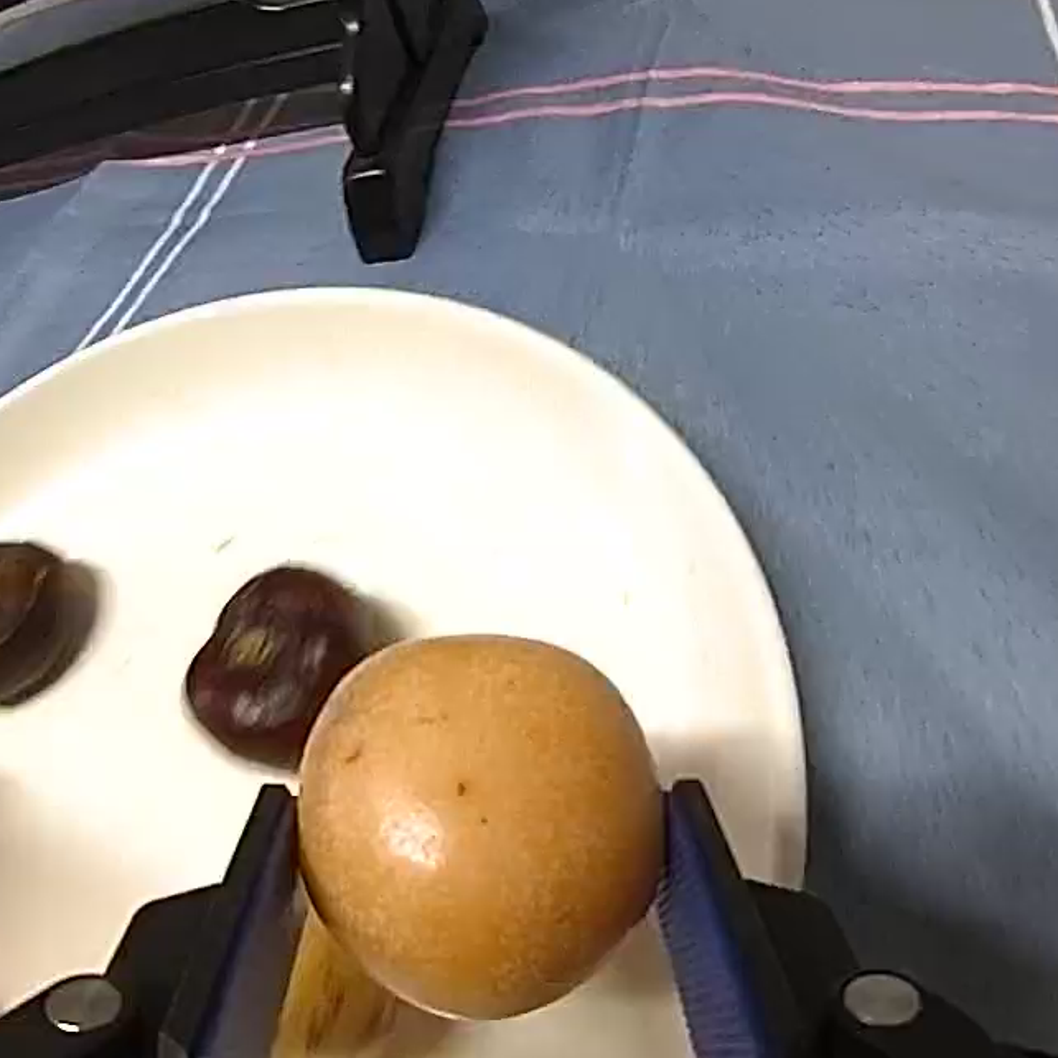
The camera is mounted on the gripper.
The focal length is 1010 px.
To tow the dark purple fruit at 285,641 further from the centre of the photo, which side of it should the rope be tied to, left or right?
left
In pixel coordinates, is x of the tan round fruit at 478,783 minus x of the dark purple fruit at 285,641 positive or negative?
positive
